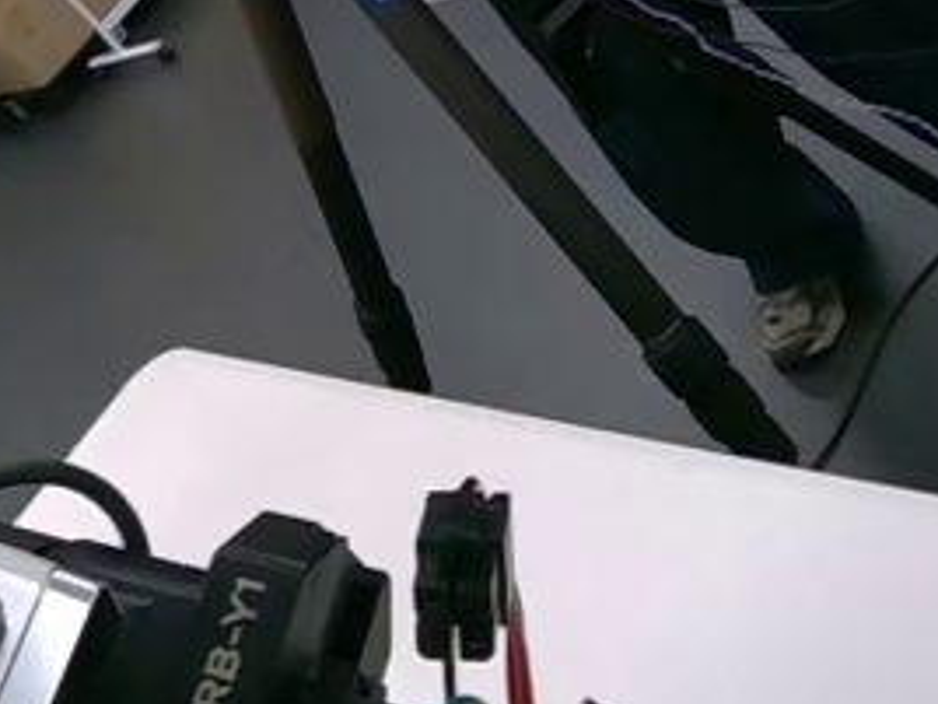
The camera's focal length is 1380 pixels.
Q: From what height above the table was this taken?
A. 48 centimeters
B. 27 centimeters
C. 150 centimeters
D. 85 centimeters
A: A
